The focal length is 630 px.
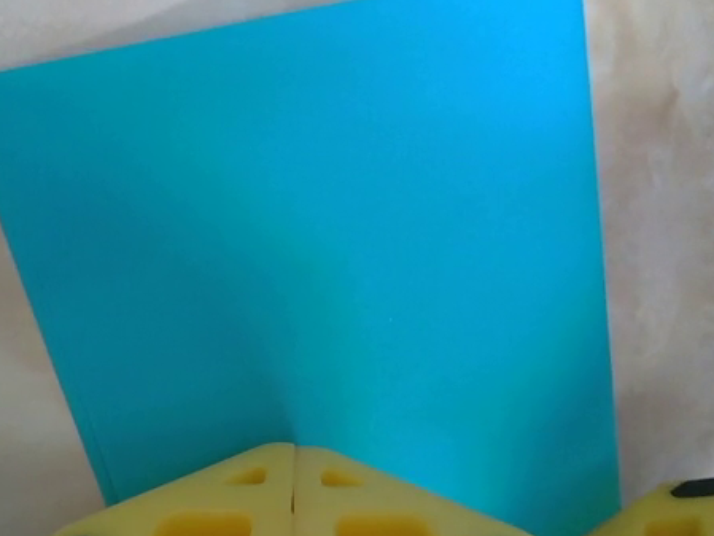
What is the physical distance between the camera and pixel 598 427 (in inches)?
5.02

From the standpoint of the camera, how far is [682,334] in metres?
0.161

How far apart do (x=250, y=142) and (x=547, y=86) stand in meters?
0.054

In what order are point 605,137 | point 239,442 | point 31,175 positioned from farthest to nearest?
point 605,137 → point 239,442 → point 31,175

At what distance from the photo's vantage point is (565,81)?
0.351 feet

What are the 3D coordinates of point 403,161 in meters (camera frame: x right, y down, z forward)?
(0.007, -0.016, 0.092)

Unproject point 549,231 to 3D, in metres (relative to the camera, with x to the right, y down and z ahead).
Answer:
(0.033, -0.006, 0.112)

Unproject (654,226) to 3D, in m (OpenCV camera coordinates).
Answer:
(0.066, -0.009, 0.146)

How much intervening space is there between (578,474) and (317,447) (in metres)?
0.064

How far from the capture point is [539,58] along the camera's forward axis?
0.103m

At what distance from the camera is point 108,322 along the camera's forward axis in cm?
7.4

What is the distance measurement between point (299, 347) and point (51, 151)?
0.042 metres

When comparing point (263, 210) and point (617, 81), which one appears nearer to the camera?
point (263, 210)

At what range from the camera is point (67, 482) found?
0.076 metres

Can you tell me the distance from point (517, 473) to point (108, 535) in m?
0.077

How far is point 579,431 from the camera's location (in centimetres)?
12.5

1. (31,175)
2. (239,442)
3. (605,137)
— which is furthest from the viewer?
(605,137)

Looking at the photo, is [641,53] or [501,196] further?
[641,53]

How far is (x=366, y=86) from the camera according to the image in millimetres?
87

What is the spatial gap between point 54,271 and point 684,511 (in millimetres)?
106

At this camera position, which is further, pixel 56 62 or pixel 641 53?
pixel 641 53

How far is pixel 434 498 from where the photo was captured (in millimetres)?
76
